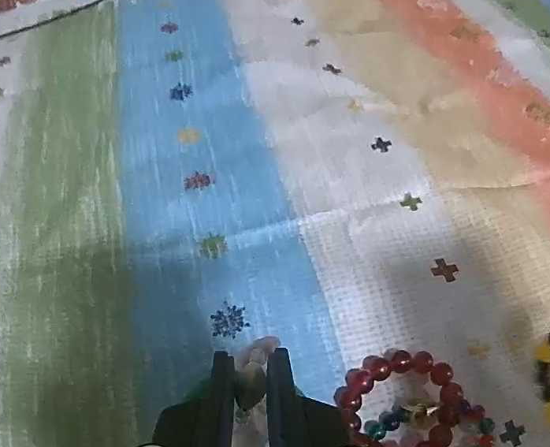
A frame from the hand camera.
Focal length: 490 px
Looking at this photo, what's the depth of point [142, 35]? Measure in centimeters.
It's roughly 48.5cm from the lens.
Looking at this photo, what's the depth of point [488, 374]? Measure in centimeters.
It's roughly 26.3cm from the lens.
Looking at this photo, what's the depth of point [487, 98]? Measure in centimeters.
It's roughly 43.1cm from the lens.
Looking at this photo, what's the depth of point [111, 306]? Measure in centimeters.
It's roughly 28.9cm from the lens.
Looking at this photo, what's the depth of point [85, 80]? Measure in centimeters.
It's roughly 43.4cm from the lens.
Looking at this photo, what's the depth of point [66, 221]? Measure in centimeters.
It's roughly 32.8cm from the lens.
